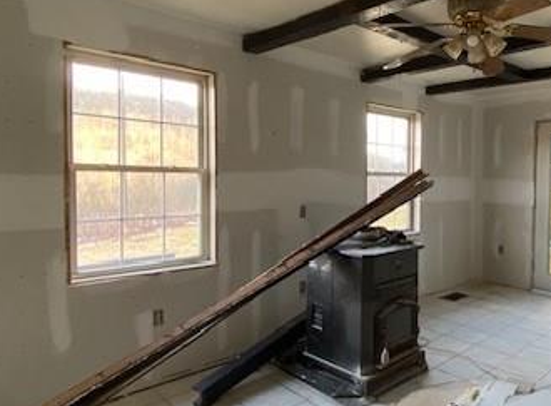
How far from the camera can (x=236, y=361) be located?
10.4ft

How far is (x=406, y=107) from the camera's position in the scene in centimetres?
466

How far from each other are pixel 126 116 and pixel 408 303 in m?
2.36

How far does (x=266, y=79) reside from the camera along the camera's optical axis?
3.58 metres

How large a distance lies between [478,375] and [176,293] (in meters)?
2.24

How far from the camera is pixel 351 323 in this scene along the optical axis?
2963 millimetres

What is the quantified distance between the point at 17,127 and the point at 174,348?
5.01ft

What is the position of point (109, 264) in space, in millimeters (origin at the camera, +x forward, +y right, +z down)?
(3145, -1034, 382)

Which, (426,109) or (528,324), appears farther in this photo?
(426,109)

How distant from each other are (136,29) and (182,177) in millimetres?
1052

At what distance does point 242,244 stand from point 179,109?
1.14 m

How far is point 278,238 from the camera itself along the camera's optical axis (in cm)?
376

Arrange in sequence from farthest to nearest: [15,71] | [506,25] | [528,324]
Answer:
[528,324], [15,71], [506,25]

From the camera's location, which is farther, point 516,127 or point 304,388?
point 516,127

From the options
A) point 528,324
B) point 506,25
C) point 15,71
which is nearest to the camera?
point 506,25

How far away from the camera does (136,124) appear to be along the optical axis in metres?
3.15

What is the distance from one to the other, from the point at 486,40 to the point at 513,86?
2.72 metres

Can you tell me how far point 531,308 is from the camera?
4.41 metres

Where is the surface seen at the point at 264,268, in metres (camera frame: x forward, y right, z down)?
(3.70, -0.05, 0.52)

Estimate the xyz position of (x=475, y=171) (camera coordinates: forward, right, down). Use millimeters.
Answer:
(5477, 2724, -431)

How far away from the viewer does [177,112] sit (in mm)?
3312

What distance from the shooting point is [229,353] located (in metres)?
3.59

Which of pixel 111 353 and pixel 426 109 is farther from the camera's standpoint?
pixel 426 109
